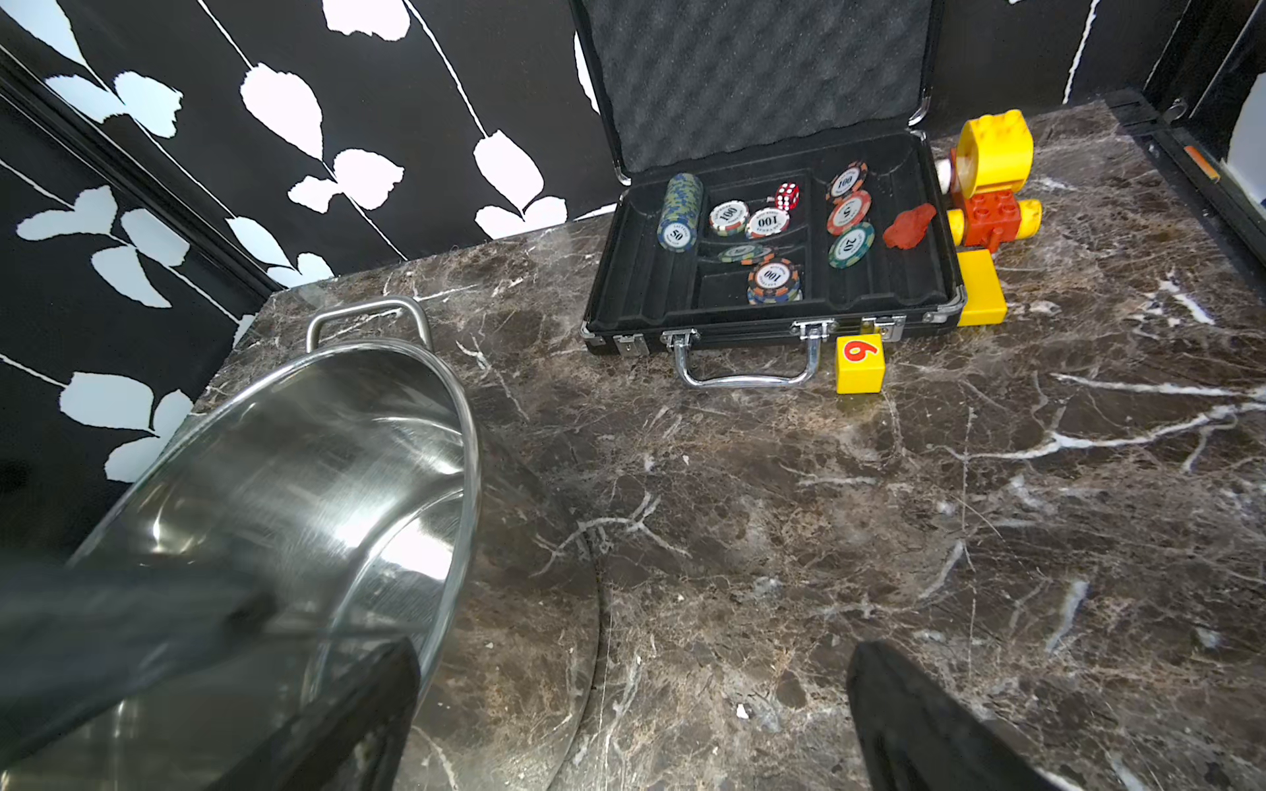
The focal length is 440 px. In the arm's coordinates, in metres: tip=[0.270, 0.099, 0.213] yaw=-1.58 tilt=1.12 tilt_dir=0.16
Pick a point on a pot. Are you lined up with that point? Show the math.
Pot: at (310, 478)
Going straight down, the gripper lands at: (746, 719)
Error right in the picture ~ -0.266 m
Error up in the picture ~ 0.128 m
Picture right, in the arm's axes = (cos(yaw), sin(yaw)) = (cos(-1.58), sin(-1.58)) = (-0.009, -1.000)
Picture up, in the arm's axes = (-sin(yaw), cos(yaw)) = (1.000, -0.009)
Move = error right * picture right + error up * picture up = -0.266 * (-0.009, -1.000) + 0.128 * (1.000, -0.009) = (0.130, 0.265) m
Goal = tip + move = (0.270, 0.099) + (0.130, 0.265) = (0.400, 0.364) m
Distance to move = sqrt(0.130**2 + 0.265**2) = 0.295 m
Lined up (within 0.02 m)? 0.295 >= 0.02, so no
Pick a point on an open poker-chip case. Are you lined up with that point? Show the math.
Open poker-chip case: at (768, 260)
Going straight down, the gripper lands at: (746, 719)
Error right in the picture ~ 0.067 m
Error up in the picture ~ 0.297 m
Picture right, in the arm's axes = (cos(yaw), sin(yaw)) = (cos(-1.58), sin(-1.58)) = (-0.009, -1.000)
Picture up, in the arm's axes = (-sin(yaw), cos(yaw)) = (1.000, -0.009)
Move = error right * picture right + error up * picture up = 0.067 * (-0.009, -1.000) + 0.297 * (1.000, -0.009) = (0.296, -0.070) m
Goal = tip + move = (0.270, 0.099) + (0.296, -0.070) = (0.566, 0.029) m
Distance to move = sqrt(0.296**2 + (-0.070)**2) = 0.304 m
Lined up (within 0.02 m)? 0.304 >= 0.02, so no
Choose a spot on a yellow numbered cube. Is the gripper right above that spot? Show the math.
Yellow numbered cube: at (860, 362)
Going straight down, the gripper lands at: (746, 719)
Error right in the picture ~ 0.106 m
Error up in the picture ~ 0.182 m
Picture right, in the arm's axes = (cos(yaw), sin(yaw)) = (cos(-1.58), sin(-1.58)) = (-0.009, -1.000)
Picture up, in the arm's axes = (-sin(yaw), cos(yaw)) = (1.000, -0.009)
Move = error right * picture right + error up * picture up = 0.106 * (-0.009, -1.000) + 0.182 * (1.000, -0.009) = (0.181, -0.108) m
Goal = tip + move = (0.270, 0.099) + (0.181, -0.108) = (0.451, -0.009) m
Distance to move = sqrt(0.181**2 + (-0.108)**2) = 0.211 m
Lined up (within 0.02 m)? 0.211 >= 0.02, so no
